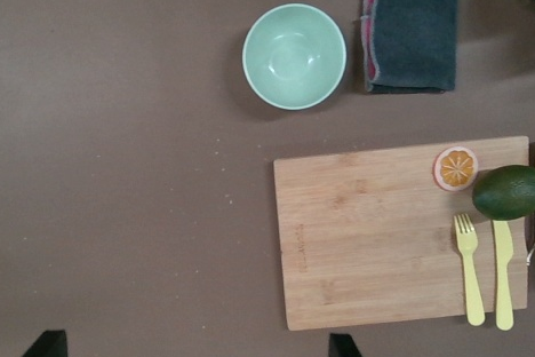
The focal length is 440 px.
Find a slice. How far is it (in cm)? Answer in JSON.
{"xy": [455, 166], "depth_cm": 56.8}
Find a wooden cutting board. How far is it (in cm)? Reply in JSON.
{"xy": [369, 248], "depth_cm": 59.1}
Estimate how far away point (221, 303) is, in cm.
62.3
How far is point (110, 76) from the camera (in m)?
0.58
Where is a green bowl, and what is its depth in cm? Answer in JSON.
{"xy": [293, 57], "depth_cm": 55.4}
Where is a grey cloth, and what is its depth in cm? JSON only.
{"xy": [409, 12], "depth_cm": 54.2}
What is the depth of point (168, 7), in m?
0.56
